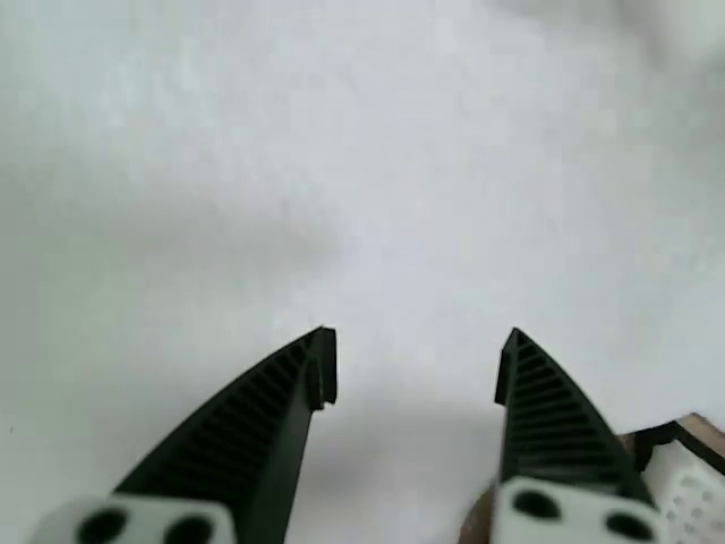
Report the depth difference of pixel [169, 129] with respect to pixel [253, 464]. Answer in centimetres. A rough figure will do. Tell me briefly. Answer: 8 cm behind.
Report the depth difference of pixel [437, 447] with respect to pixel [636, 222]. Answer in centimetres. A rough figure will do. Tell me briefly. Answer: 4 cm behind.
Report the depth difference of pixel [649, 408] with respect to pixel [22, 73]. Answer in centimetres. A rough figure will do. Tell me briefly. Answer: 4 cm behind.
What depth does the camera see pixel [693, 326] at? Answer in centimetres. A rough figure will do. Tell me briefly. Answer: It's about 19 cm away.
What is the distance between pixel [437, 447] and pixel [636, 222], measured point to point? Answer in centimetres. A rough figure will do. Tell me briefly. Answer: Around 12 cm, point to point.
